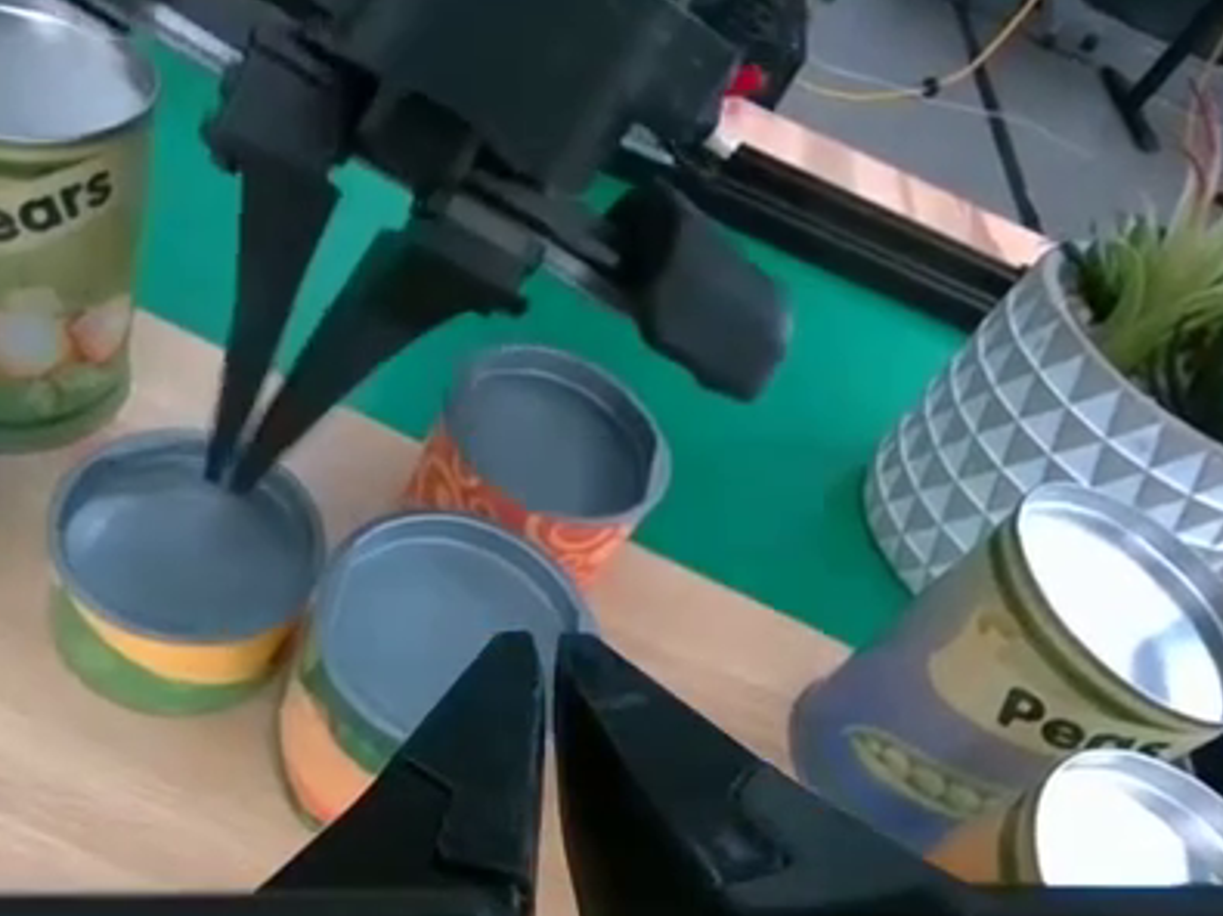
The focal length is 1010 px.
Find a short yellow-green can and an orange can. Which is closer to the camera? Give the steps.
Short yellow-green can: pixel (184, 558), depth: about 24.0 cm
Orange can: pixel (549, 450), depth: about 27.1 cm
Depths: 24.0 < 27.1
Closer to the camera: short yellow-green can
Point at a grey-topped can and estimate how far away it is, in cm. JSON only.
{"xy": [1079, 645], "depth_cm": 21.4}
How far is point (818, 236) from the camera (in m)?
0.578
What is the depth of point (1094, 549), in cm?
24.3
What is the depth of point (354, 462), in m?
0.313
